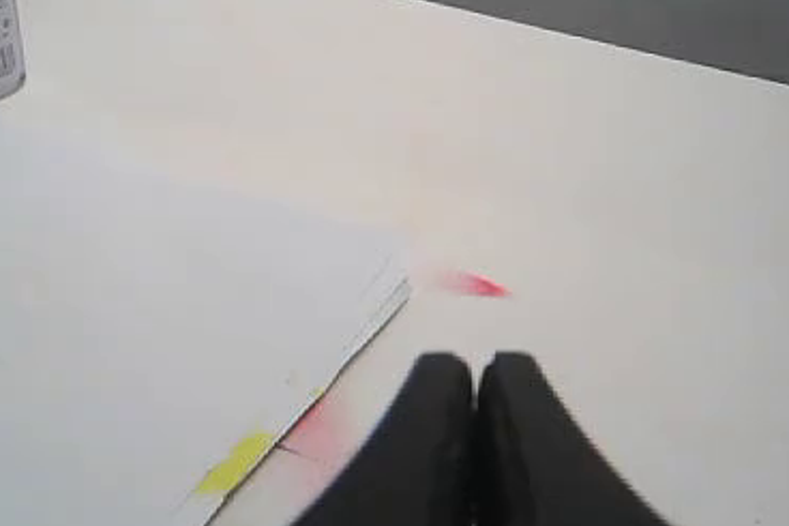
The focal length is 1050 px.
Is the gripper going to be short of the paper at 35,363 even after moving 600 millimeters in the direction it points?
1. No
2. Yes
1. No
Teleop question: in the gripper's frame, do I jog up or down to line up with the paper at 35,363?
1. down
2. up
1. down
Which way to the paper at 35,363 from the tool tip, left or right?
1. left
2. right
1. left
